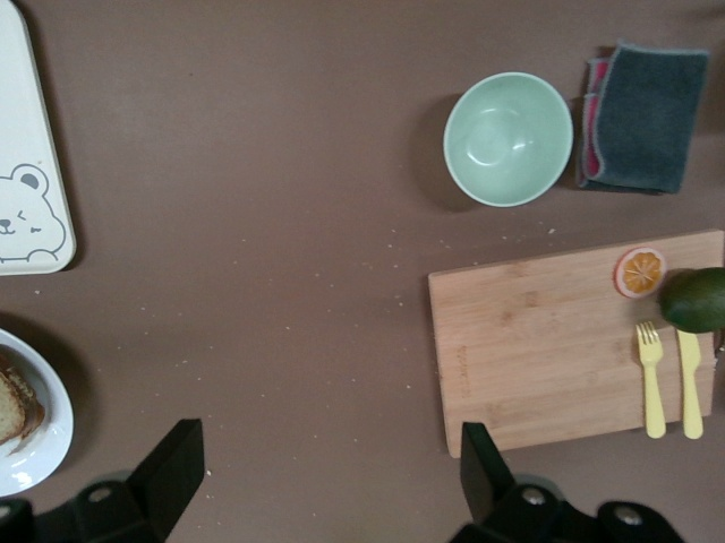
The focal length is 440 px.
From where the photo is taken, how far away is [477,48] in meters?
0.432

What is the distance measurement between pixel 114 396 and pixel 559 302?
527mm

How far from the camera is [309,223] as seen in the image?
471 mm

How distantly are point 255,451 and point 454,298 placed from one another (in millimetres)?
312

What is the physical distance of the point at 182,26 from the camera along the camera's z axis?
1.369 ft

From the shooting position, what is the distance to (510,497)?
105mm

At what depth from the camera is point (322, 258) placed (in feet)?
1.580

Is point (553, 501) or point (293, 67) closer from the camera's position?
point (553, 501)

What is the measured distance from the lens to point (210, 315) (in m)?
0.494

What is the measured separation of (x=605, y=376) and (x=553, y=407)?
0.071 metres

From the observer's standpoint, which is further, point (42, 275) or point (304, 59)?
point (42, 275)

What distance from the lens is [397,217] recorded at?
0.473m

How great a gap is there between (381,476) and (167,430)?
0.273 m

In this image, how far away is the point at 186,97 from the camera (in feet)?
1.423

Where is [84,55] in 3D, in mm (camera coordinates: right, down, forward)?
(-272, -211, 420)

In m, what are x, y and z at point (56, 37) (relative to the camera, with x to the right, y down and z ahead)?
(-0.295, -0.225, 0.415)

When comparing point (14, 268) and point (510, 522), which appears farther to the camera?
point (14, 268)

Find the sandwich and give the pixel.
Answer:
(13, 411)
